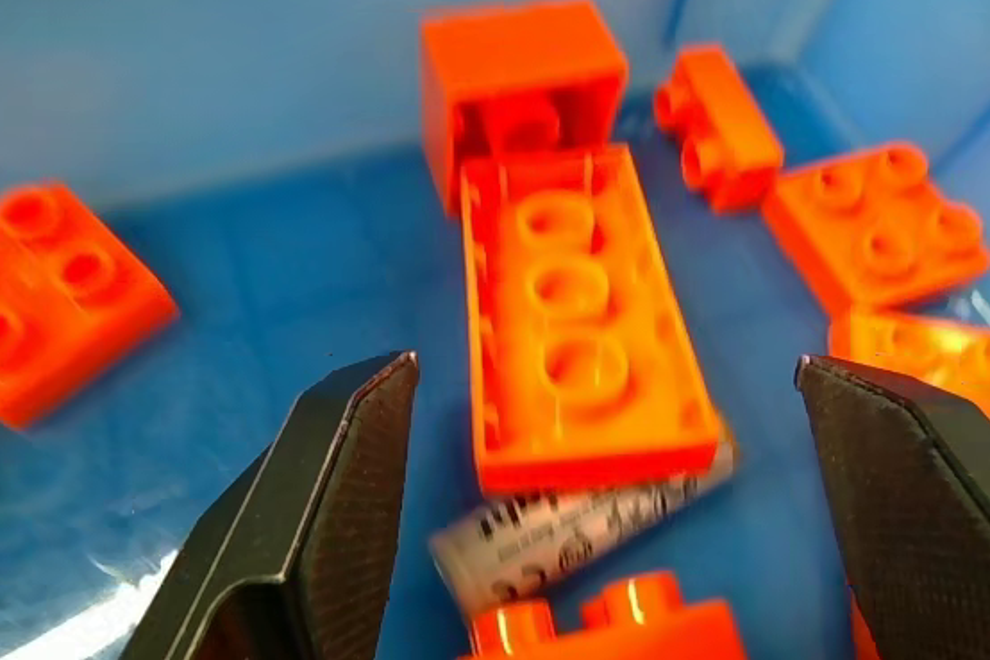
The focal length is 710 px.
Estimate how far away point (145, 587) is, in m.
0.103
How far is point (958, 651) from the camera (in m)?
0.065
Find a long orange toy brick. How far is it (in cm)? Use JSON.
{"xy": [581, 335], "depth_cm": 11.0}
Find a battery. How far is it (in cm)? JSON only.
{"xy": [570, 528], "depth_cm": 10.8}
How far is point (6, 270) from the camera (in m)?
0.115
